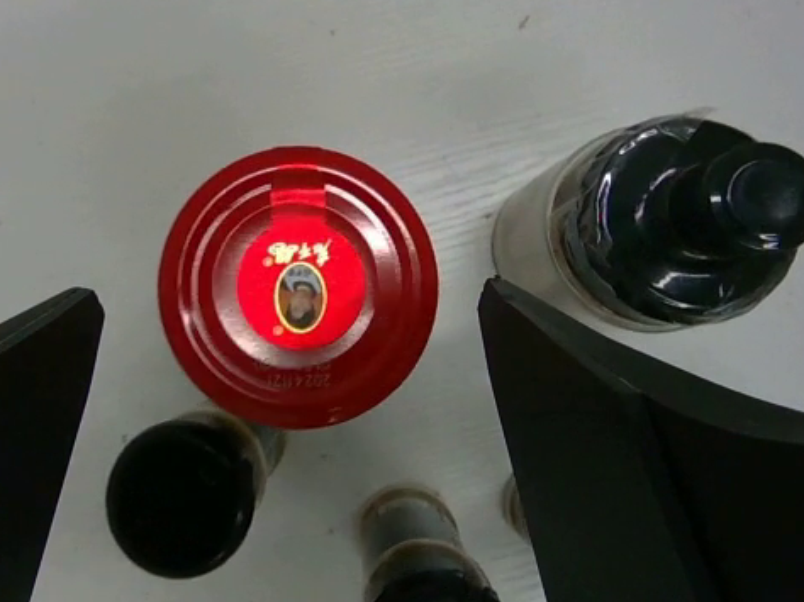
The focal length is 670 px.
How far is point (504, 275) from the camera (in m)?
0.279
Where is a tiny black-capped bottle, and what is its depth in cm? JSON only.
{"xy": [189, 479], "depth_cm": 17.8}
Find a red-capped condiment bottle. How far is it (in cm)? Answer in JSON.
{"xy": [301, 277], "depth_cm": 15.5}
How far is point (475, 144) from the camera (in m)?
0.295
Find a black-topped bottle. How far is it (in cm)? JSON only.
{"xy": [674, 221], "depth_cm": 16.6}
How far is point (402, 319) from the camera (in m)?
0.153
